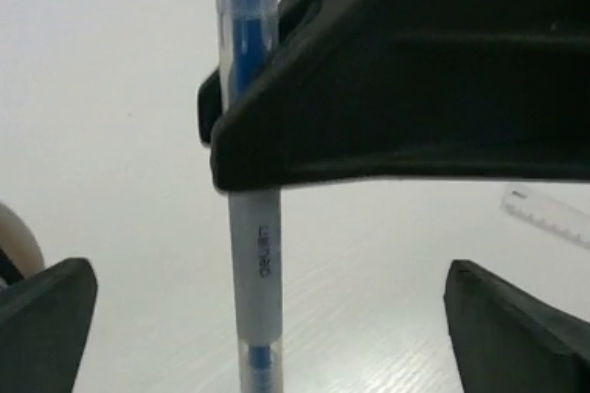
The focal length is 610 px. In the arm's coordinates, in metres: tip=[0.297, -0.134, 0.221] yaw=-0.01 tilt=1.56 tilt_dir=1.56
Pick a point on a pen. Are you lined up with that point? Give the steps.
Pen: pixel (256, 292)
Going straight down, the gripper lands at: (266, 271)
Gap right in the image ≈ -0.005 m
Gap up in the image ≈ -0.020 m
Image right, in the arm's axes = (cos(yaw), sin(yaw)) = (cos(-0.01), sin(-0.01)) = (1.000, -0.010)
Image up, in the arm's axes = (-sin(yaw), cos(yaw)) = (0.010, 1.000)
Move = gap right × image right + gap up × image up = -0.005 × (1.000, -0.010) + (-0.020) × (0.010, 1.000) = (-0.005, -0.020) m
Goal = tip + move = (0.297, -0.134) + (-0.005, -0.020) = (0.292, -0.154) m
Distance to move = √((-0.005)² + (-0.020)²) = 0.021 m
Lined up (within 0.02 m)? 0.021 ≥ 0.02, so no
